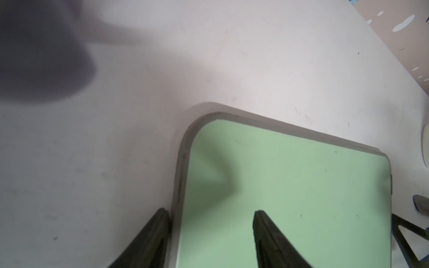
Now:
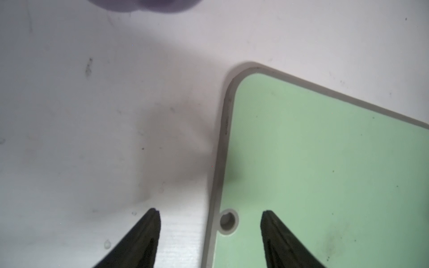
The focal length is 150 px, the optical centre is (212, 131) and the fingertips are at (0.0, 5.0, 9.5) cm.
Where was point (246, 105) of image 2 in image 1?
[204, 160]
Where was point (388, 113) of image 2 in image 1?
[349, 145]
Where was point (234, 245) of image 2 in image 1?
out of view
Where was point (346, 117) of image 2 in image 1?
[312, 155]
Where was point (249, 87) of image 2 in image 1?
[209, 137]
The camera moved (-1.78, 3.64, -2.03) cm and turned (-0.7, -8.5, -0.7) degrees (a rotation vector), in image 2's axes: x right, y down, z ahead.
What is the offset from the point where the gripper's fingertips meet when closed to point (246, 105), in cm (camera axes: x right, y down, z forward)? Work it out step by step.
Match in image 1: (204, 160)
Lens distortion: small
Without the rotation = (204, 160) rotated by (0.7, 8.5, 0.7) degrees = (226, 158)
Shift in y = 158 − 105 = 53 px
Pixels from centre = 158 − 131 = 27 px
Depth = (focal length × move down − pixels from centre × move ahead) / shift = (150 × 3.64 − 27 × (-2.03)) / 53 = (546 − (-54.81)) / 53 = 600.81 / 53 = 11.3 cm
Right of the camera ≈ 2.5 cm
Down from the camera ≈ -1.8 cm
Offset = (right, down, depth) − fingertips = (2.5, -1.8, 11.3) − (0.0, 5.0, 9.5) = (2.5, -6.8, 1.8) cm
Would closing now pinch that exact spot? no
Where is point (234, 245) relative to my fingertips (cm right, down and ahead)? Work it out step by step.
Match in image 1: out of view, so can't triangulate
Estimated depth ≈ 11.8 cm
Right of the camera ≈ 1.7 cm
Down from the camera ≈ 8.4 cm
Offset = (right, down, depth) − fingertips = (1.7, 8.4, 11.8) − (0.0, 5.0, 9.5) = (1.7, 3.4, 2.3) cm
Would closing now pinch that exact spot? no
